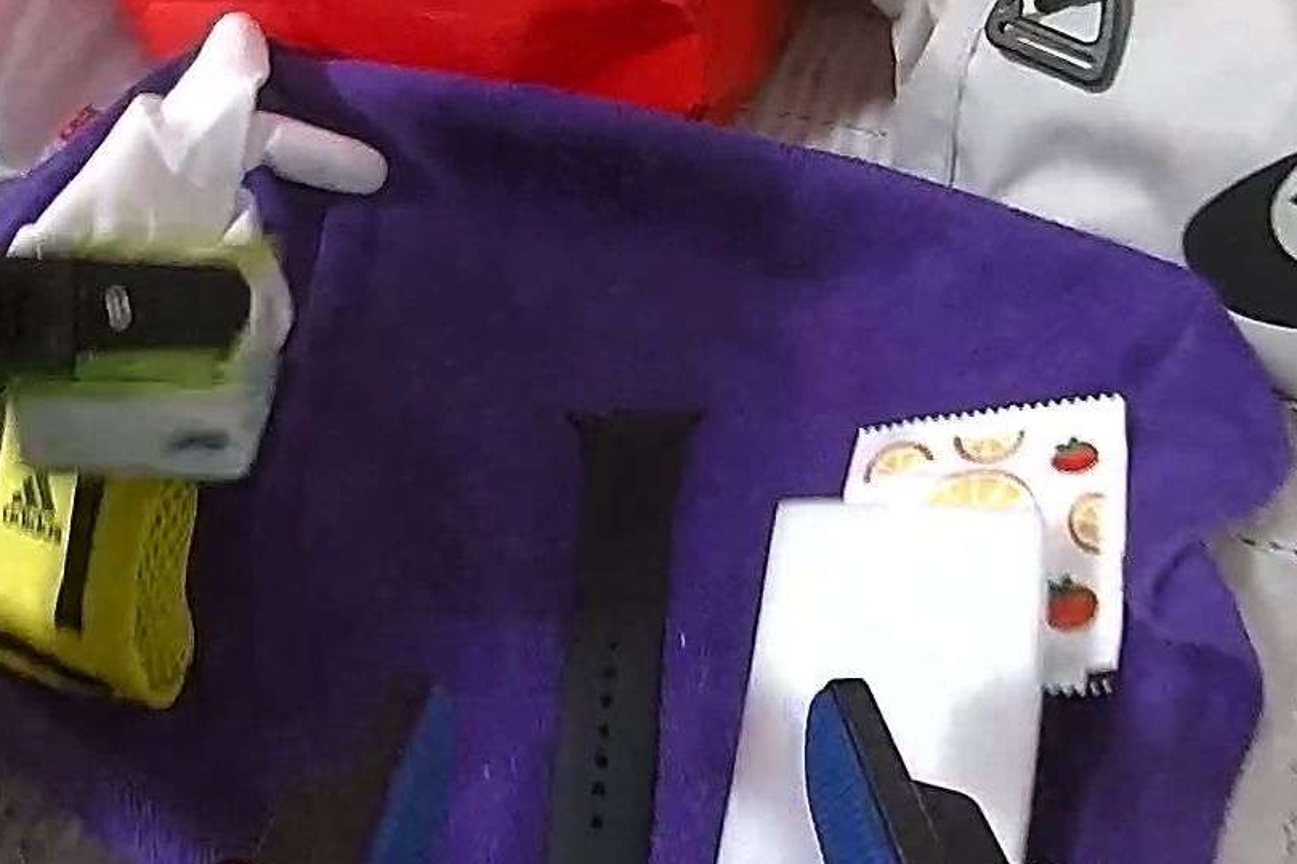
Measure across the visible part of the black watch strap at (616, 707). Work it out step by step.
Physical span ≈ 2.1 cm
Edge pixels: (558, 703), (657, 711)
Apparent span = √((657 − 558)² + (711 − 703)²) = 99 px
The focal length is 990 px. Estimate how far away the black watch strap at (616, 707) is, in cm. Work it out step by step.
Distance from the camera = focal length × physical span ÷ apparent span = 990 × 2.1 ÷ 99 = 21.0 cm
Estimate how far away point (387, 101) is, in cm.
27.1
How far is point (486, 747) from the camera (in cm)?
19.7
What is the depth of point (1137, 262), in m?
0.206
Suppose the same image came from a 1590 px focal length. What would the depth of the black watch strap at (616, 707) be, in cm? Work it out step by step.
Distance from the camera = focal length × physical span ÷ apparent span = 1590 × 2.1 ÷ 99 = 33.7 cm
